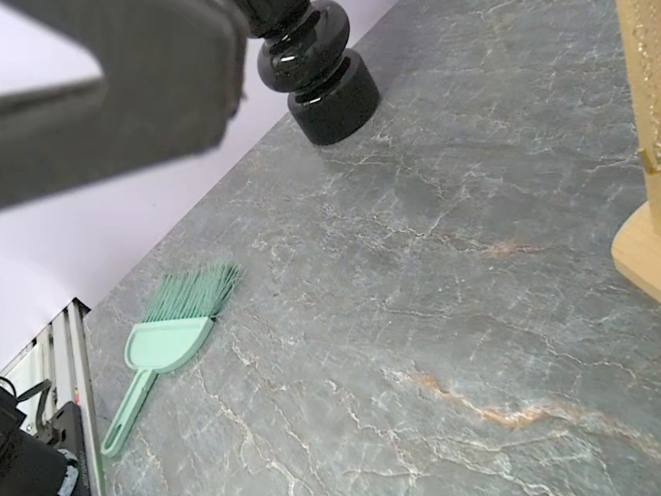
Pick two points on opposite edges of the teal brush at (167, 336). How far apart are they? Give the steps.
Actual size ≈ 18.7 cm
Edges: (103, 445), (208, 267)
Size in the image = √((208 − 103)² + (445 − 267)²) = 207 px
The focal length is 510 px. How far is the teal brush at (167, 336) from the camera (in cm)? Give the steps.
Distance from the camera = focal length × actual size ÷ size in the image = 510 × 18.7 ÷ 207 = 46.1 cm
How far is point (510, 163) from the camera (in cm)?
37.9
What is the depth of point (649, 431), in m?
0.229
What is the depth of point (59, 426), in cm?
51.7
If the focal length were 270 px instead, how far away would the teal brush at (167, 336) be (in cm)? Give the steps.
Distance from the camera = focal length × actual size ÷ size in the image = 270 × 18.7 ÷ 207 = 24.4 cm
